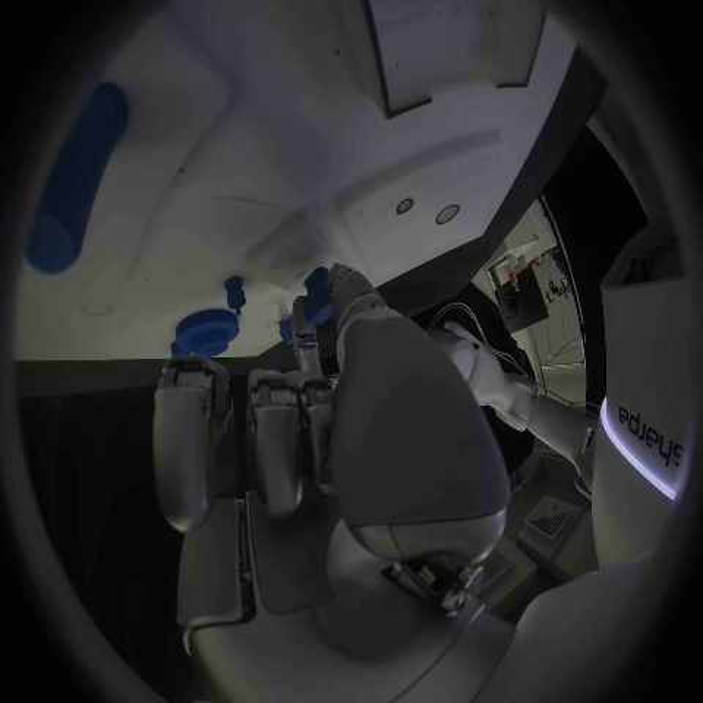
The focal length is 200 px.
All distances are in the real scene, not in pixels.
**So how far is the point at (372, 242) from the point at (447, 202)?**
6.5 cm

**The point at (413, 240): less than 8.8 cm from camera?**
no

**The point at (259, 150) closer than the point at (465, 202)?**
yes

